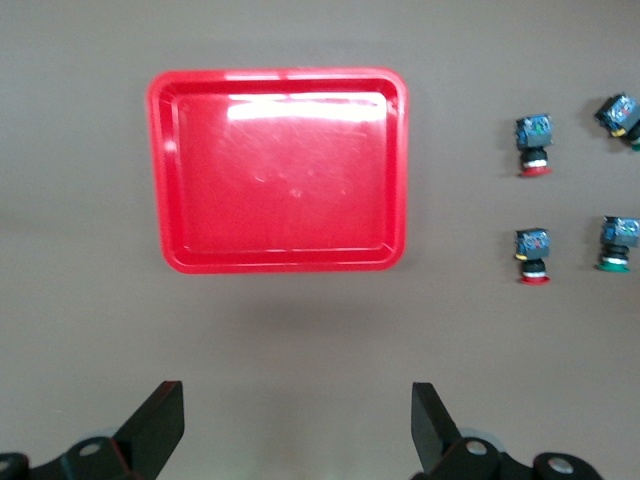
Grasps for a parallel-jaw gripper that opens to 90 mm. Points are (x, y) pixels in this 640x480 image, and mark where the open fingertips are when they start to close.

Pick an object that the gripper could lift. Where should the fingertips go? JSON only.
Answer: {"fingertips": [[503, 257], [548, 258]]}

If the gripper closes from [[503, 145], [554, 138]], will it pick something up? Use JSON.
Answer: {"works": true}

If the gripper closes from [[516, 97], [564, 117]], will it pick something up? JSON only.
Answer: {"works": false, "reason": "slips"}

